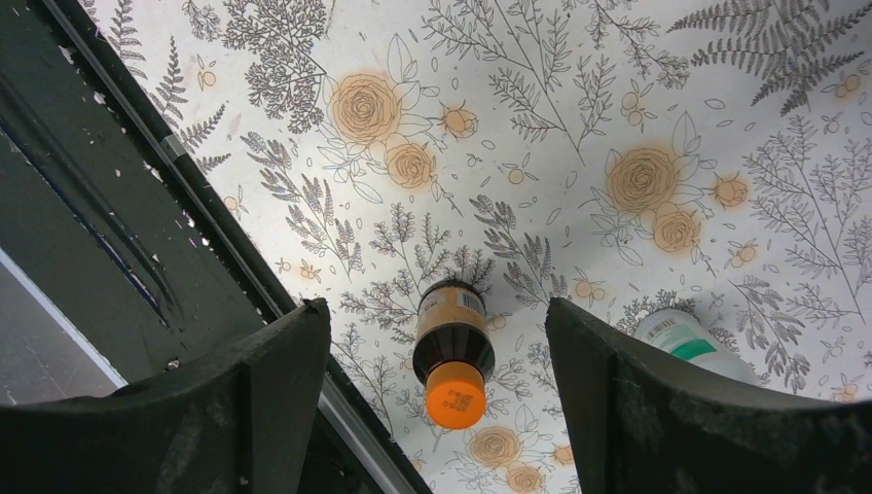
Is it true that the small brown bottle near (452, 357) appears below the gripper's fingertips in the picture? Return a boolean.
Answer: True.
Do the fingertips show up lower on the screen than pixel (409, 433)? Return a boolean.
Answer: False.
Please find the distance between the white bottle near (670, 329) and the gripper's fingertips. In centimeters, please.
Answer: Around 19.6 centimeters.
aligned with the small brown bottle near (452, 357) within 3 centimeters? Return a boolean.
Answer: False
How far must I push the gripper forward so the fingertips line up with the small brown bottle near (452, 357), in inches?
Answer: Around 0.8 inches.
